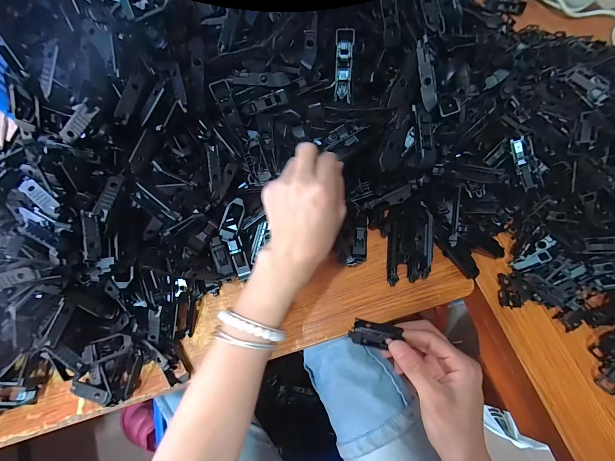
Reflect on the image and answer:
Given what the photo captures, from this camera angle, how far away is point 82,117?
0.237 meters

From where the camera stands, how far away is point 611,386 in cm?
29.1

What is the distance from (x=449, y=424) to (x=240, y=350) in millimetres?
181

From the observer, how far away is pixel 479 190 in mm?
326

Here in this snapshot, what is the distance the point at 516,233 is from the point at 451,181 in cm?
11.6

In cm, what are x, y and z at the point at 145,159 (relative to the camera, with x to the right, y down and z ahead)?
(-15.6, -6.9, 27.4)

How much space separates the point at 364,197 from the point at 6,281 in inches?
13.84

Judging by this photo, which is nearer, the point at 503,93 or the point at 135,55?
the point at 135,55

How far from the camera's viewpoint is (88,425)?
779mm

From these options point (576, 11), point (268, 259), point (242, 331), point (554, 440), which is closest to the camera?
point (242, 331)

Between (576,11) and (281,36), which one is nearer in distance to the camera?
(281,36)

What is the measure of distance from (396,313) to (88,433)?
37.33 inches

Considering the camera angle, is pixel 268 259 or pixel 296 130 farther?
pixel 296 130

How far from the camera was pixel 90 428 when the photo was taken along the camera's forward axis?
30.79 inches

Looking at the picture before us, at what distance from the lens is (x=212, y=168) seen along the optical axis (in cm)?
29.4

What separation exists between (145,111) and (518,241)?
1.430 feet

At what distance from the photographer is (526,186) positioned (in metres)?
0.333

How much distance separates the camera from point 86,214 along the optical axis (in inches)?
10.09

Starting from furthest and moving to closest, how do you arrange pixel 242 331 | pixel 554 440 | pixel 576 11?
1. pixel 576 11
2. pixel 554 440
3. pixel 242 331

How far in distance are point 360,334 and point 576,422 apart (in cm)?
23.7

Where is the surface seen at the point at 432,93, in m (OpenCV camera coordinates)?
(0.129, -0.141, 0.293)

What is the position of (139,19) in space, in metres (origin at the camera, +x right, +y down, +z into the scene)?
(-0.153, -0.193, 0.259)

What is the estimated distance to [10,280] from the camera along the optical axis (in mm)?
239
